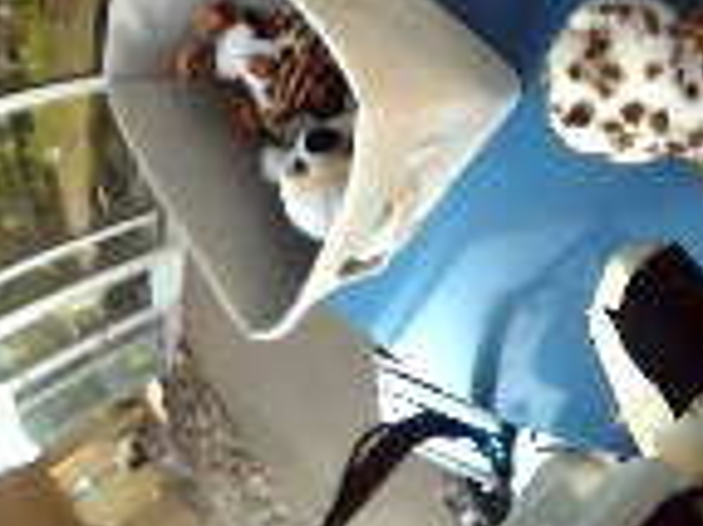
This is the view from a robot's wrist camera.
- Which one is deeper in the image, the spot at pixel [371, 149] or the spot at pixel [292, 518]?
a) the spot at pixel [292, 518]
b) the spot at pixel [371, 149]
- a
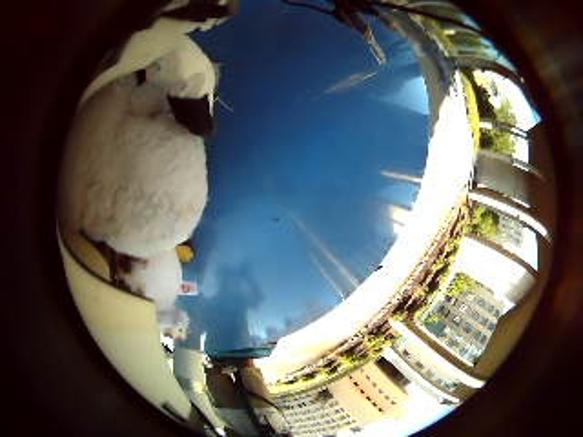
- Which one is deeper in the image, the spot at pixel [257, 182] or the spot at pixel [337, 246]?
a) the spot at pixel [257, 182]
b) the spot at pixel [337, 246]
- b
